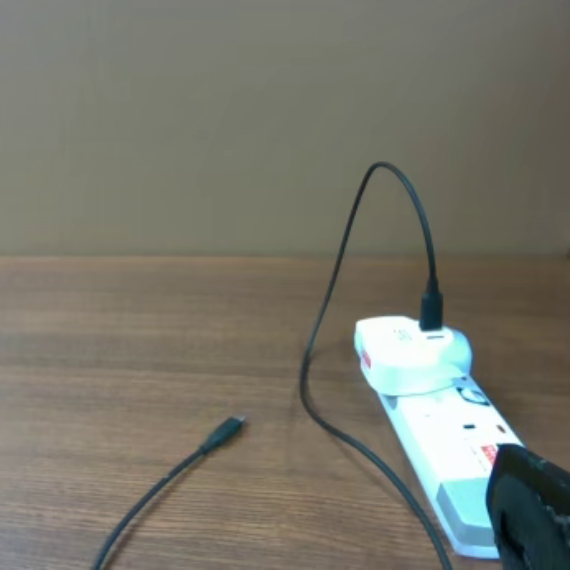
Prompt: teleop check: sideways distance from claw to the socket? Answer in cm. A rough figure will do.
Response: 13 to the right

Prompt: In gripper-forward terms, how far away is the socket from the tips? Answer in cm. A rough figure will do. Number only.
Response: 19

